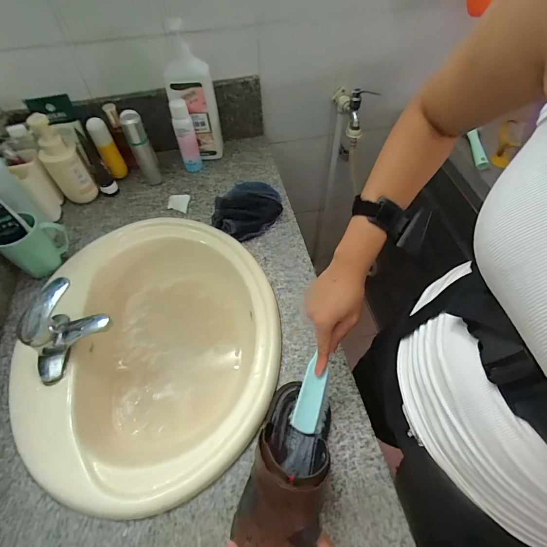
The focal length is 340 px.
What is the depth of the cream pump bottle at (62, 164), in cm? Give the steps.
Opposite edges: (31, 114), (90, 202)
Actual size ≈ 23.1 cm
Size in pixels = √((90 − 31)² + (202 − 114)²) = 106 px
Distance = focal length × actual size / size in pixels = 340 × 23.1 / 106 = 74.1 cm
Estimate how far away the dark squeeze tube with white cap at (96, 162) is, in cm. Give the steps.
Opposite edges: (75, 127), (113, 196)
Actual size ≈ 18.1 cm
Size in pixels = √((113 − 75)² + (196 − 127)²) = 79 px
Distance = focal length × actual size / size in pixels = 340 × 18.1 / 79 = 77.9 cm
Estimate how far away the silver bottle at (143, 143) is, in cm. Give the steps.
Opposite edges: (126, 109), (156, 185)
Actual size ≈ 18.7 cm
Size in pixels = √((156 − 126)² + (185 − 109)²) = 82 px
Distance = focal length × actual size / size in pixels = 340 × 18.7 / 82 = 77.5 cm
